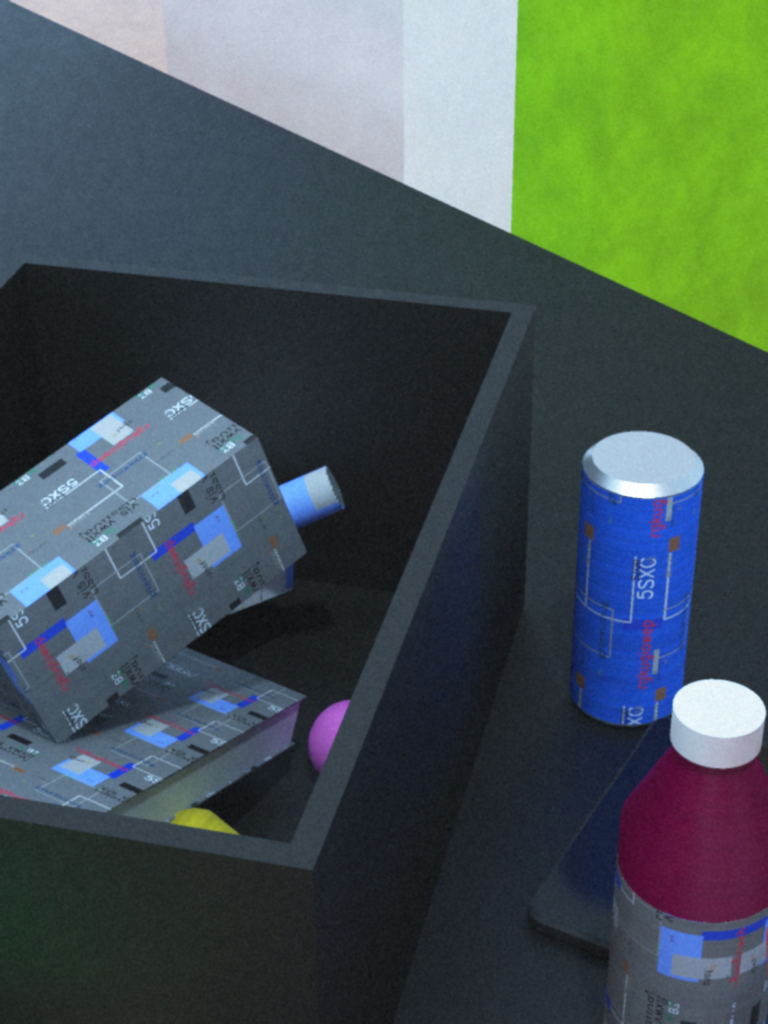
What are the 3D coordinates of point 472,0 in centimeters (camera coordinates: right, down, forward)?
(8.1, -46.7, 168.2)

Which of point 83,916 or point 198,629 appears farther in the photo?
point 198,629

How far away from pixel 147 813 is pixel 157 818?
0.011 m

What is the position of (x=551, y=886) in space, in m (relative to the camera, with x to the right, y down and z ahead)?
(0.069, 0.155, 0.763)

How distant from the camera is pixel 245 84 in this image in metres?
1.871

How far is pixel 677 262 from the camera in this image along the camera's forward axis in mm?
2007

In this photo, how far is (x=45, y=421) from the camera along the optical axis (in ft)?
3.101

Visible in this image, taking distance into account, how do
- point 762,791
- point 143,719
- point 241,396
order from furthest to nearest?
point 241,396 > point 143,719 > point 762,791

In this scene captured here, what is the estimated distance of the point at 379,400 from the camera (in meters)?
0.890

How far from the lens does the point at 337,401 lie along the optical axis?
896mm

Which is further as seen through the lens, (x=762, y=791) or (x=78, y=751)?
(x=78, y=751)

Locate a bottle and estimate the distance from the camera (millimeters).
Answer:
(695, 871), 609 millimeters

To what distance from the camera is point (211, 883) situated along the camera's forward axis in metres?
0.557

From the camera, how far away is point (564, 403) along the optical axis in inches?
44.05

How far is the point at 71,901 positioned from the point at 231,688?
0.746 feet

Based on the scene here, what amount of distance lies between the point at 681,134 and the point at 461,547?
1.287 m

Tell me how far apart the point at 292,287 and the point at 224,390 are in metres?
0.069

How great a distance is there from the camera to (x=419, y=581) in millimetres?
668
